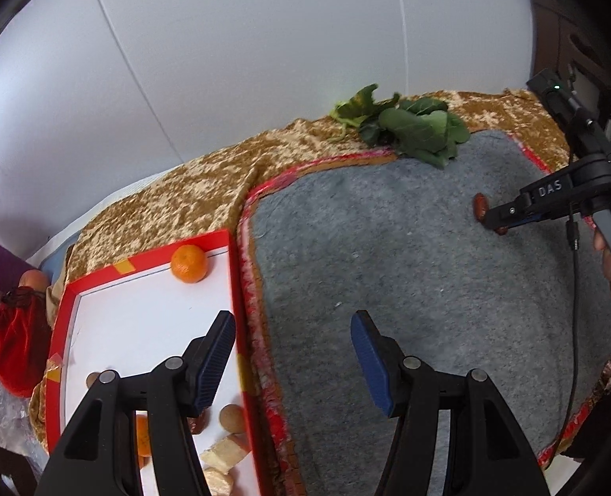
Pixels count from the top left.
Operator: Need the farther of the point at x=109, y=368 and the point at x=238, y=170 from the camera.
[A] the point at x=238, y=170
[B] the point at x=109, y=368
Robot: A
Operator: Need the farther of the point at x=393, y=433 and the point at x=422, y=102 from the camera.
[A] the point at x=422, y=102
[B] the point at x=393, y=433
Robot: A
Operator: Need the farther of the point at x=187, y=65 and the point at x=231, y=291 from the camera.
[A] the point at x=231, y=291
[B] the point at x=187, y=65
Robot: B
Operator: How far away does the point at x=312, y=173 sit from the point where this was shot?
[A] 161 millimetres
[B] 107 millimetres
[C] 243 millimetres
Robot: C
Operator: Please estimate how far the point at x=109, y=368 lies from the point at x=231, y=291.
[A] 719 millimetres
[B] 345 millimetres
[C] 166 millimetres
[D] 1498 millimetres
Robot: C
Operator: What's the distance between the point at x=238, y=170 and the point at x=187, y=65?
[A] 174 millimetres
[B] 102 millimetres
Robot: A
